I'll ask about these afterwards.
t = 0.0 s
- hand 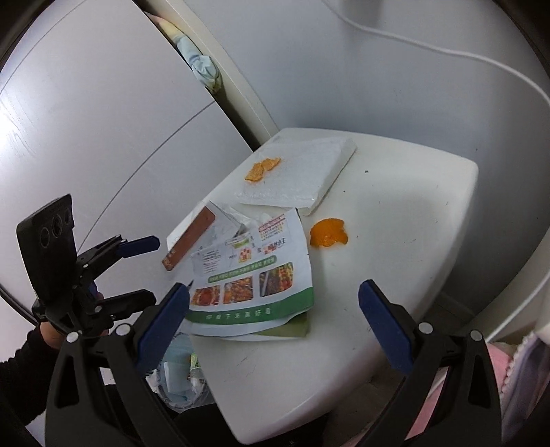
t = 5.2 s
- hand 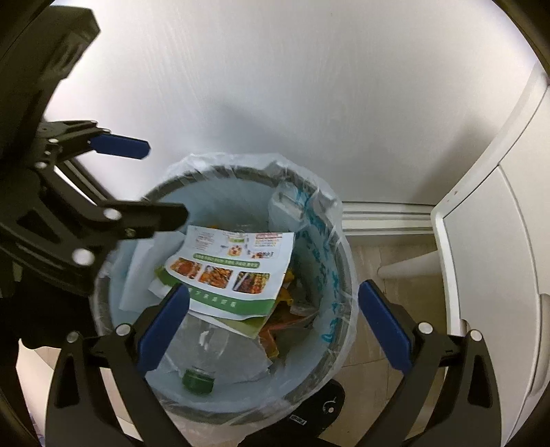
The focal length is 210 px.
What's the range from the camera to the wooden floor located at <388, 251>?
approximately 20.1 inches

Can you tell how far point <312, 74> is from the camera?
approximately 8.2 inches

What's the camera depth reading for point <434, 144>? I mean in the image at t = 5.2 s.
approximately 11.1 inches

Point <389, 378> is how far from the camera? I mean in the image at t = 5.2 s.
approximately 14.7 inches

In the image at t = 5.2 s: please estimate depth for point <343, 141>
approximately 12.5 inches

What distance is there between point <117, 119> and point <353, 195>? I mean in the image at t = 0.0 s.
approximately 19.2 inches

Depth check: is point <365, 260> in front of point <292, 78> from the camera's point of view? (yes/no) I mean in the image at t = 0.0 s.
yes

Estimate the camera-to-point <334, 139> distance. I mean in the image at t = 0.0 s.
approximately 9.7 inches

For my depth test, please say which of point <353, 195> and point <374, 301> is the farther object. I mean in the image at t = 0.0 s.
point <353, 195>

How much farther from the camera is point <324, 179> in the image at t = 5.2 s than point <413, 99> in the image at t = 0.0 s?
9.3 inches

